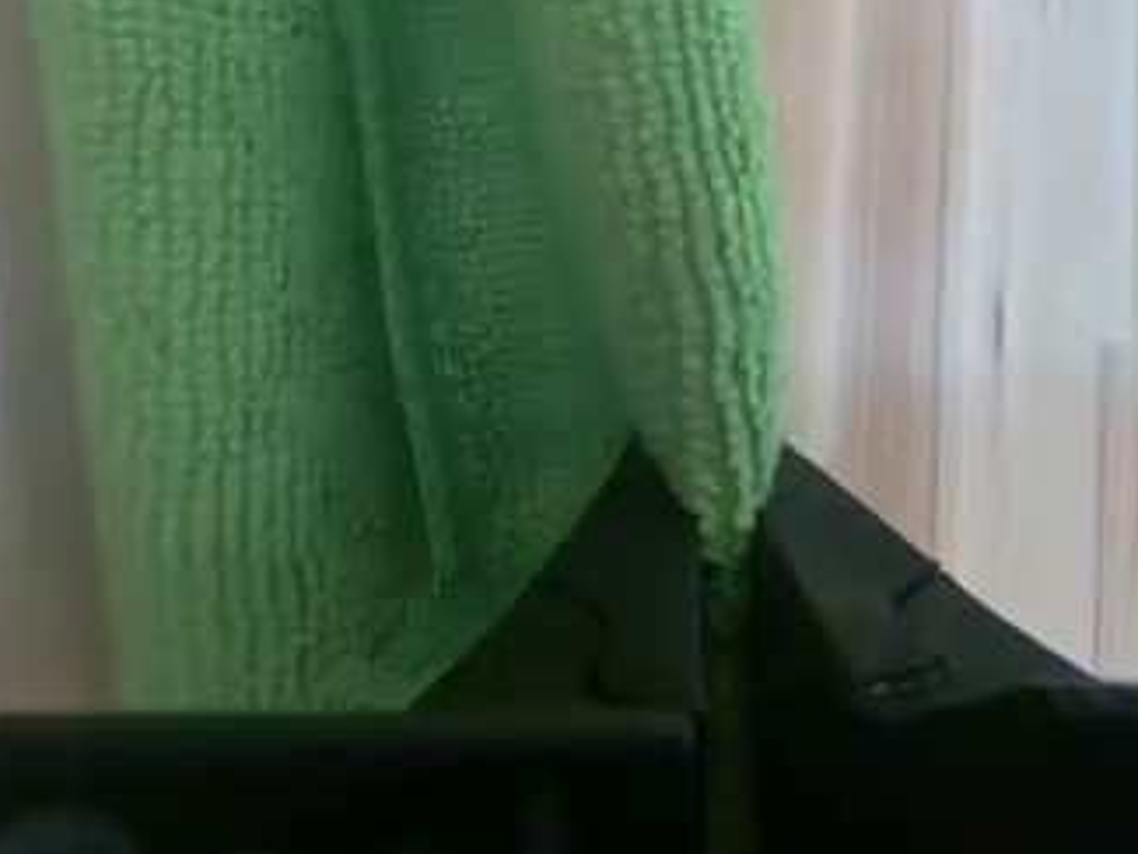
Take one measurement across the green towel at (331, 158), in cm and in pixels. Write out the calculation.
True size ≈ 6.6 cm
Opposite edges: (59, 194), (761, 103)
Size in pixels = √((761 - 59)² + (194 - 103)²) = 708 px
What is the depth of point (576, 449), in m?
0.115
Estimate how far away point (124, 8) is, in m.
0.107
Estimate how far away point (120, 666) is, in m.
0.110
